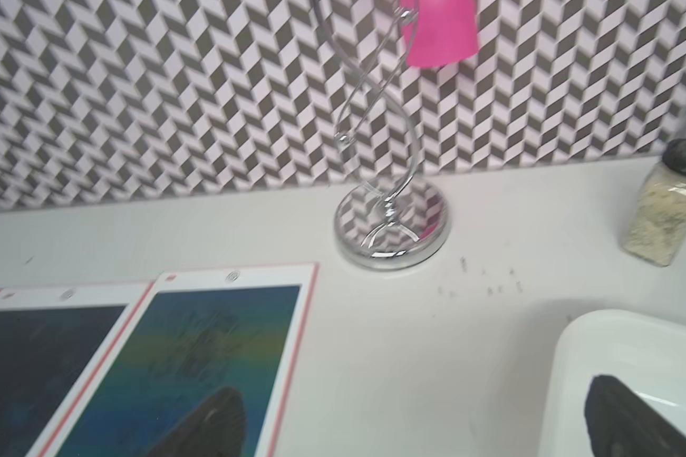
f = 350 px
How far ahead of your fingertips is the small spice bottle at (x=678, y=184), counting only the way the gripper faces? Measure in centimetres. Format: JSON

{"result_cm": 23.5}

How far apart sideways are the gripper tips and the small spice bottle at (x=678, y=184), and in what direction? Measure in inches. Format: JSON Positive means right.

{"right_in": 10.7}

